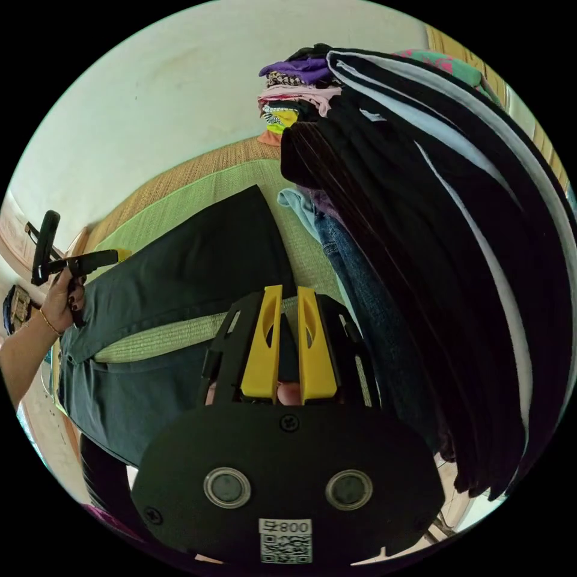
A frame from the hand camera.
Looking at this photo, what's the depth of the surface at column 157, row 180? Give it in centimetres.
55.9 cm
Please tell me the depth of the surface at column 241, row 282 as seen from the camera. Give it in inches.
11.6 in
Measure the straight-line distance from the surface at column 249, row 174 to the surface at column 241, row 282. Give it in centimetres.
37.6 cm
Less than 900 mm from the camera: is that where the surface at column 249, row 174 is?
Yep
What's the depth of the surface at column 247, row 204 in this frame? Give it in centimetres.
37.3 cm
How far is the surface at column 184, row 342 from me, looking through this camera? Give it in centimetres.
26.7 cm
